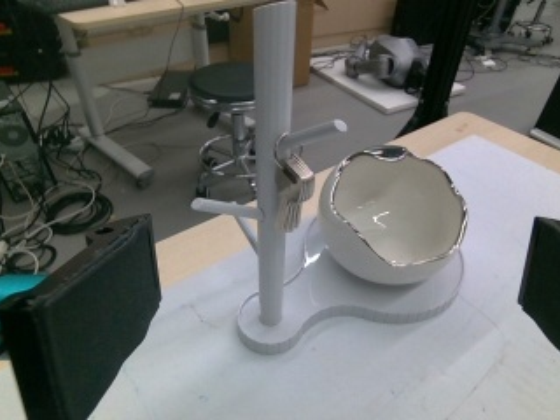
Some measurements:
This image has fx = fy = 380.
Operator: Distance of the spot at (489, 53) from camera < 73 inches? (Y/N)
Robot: N
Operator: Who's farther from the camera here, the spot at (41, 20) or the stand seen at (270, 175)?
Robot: the spot at (41, 20)
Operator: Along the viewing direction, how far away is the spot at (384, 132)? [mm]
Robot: 1953 millimeters
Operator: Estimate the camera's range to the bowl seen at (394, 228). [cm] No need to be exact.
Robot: 39 centimeters
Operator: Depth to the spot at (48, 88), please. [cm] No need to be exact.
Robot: 225 centimeters
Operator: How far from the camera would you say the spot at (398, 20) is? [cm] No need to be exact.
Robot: 294 centimeters
